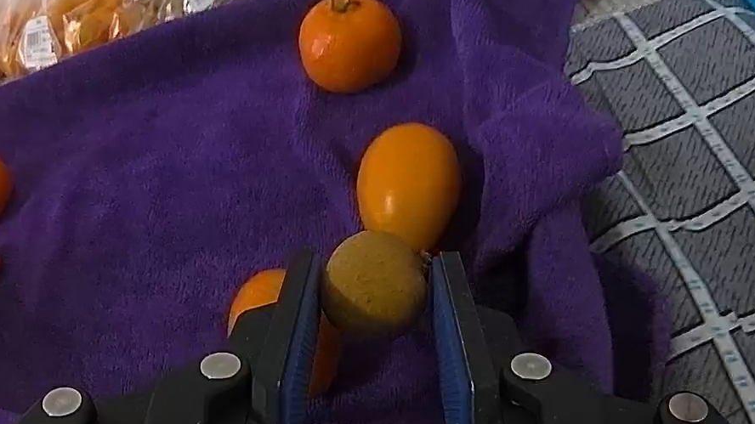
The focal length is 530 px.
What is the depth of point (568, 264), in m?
0.111
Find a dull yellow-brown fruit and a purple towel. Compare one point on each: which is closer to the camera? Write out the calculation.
Dull yellow-brown fruit: at (372, 278), depth: about 10.9 cm
Purple towel: at (174, 159), depth: about 22.2 cm
Compare the depths: 10.9 < 22.2
Closer: dull yellow-brown fruit
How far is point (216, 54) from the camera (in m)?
0.255
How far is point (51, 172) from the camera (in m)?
0.243
